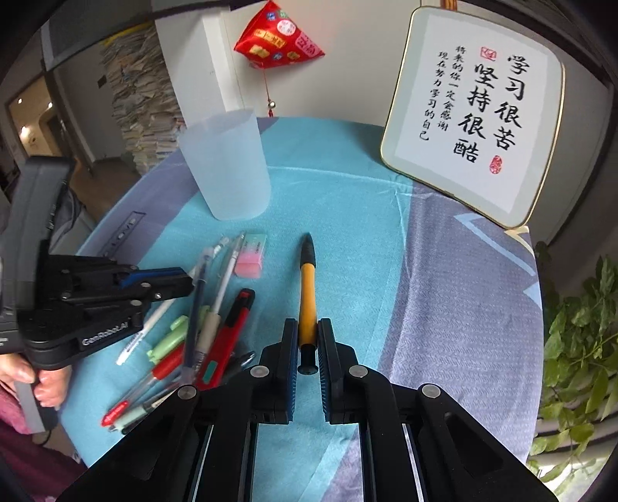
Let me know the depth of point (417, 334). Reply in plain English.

Measured from the camera, point (417, 334) is 148 mm away.

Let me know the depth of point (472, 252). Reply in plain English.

Measured from the camera, point (472, 252) is 180 mm away.

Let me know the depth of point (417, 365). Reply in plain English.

Measured from the camera, point (417, 365) is 135 mm away.

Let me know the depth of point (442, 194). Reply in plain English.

Measured from the camera, point (442, 194) is 227 mm away.

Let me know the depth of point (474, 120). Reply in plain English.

Measured from the camera, point (474, 120) is 168 mm away.

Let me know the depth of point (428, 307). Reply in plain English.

Measured from the camera, point (428, 307) is 158 mm away.

